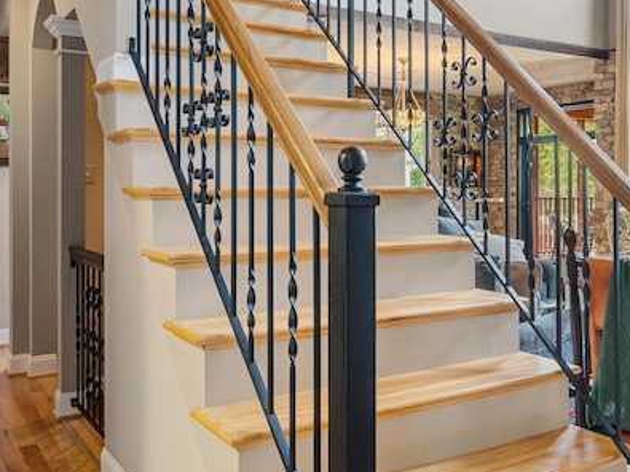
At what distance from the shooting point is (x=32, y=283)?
479 cm

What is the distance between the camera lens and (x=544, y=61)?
8.31 m

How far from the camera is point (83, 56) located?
4129mm

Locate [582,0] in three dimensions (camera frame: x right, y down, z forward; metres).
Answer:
(3.11, -2.73, 7.68)

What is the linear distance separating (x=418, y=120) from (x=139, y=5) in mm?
4747

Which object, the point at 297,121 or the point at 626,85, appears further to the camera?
the point at 626,85

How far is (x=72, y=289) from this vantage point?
13.4 ft

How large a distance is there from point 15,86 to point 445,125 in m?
3.39

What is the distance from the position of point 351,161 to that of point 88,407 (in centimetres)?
299

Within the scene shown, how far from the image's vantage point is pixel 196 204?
247cm

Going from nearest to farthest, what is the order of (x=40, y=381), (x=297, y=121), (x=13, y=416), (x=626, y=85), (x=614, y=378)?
(x=297, y=121) < (x=614, y=378) < (x=13, y=416) < (x=40, y=381) < (x=626, y=85)

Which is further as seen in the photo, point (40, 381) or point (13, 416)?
point (40, 381)

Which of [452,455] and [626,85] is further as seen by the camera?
[626,85]

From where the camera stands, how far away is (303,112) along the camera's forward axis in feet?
9.95

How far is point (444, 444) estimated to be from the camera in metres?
2.12

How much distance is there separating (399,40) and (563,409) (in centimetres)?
546

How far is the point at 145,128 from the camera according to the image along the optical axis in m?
2.74

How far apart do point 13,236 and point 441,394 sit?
12.7ft

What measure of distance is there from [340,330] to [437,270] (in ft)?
4.65

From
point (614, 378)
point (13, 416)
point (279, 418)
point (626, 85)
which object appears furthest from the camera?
point (626, 85)

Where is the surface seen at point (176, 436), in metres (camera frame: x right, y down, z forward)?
(-0.44, 0.64, 2.24)

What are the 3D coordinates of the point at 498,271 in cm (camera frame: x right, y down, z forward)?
(70, 14, 257)

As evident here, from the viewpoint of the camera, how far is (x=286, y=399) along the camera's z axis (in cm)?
205
